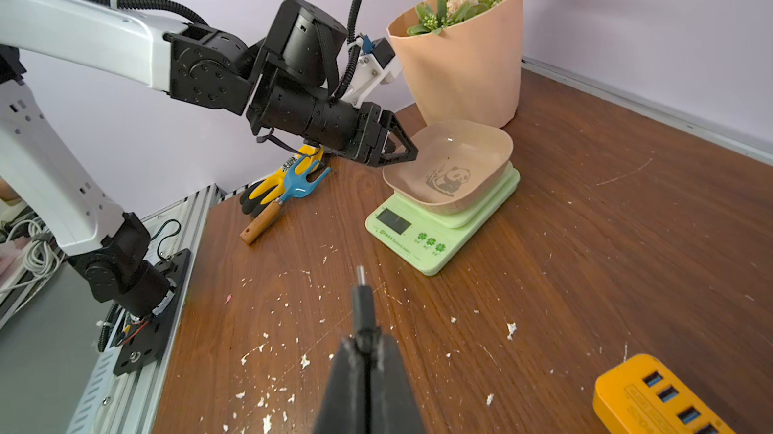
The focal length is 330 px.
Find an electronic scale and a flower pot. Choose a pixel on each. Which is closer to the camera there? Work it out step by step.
Electronic scale: at (423, 236), depth ≈ 39.3 cm
Flower pot: at (463, 65), depth ≈ 44.6 cm
Depths: 39.3 < 44.6
Closer: electronic scale
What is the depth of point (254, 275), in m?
0.488
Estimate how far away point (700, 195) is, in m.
0.330
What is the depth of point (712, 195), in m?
0.325
